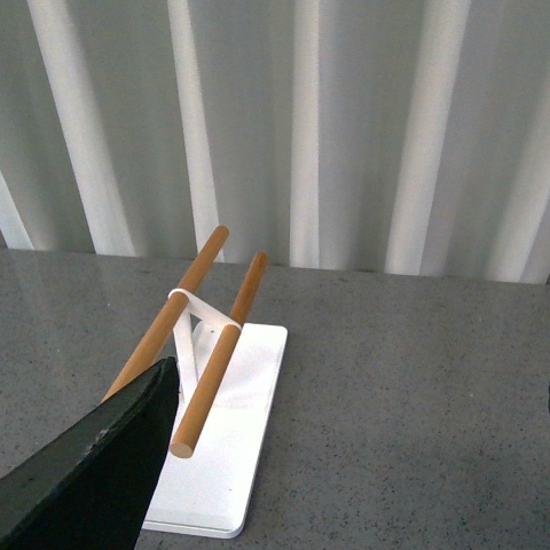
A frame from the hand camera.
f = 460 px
**In end-effector terms, how much left/right and up/down until the tool tip points at the board at (228, 460)?**
left by 8.6 cm, down by 26.1 cm

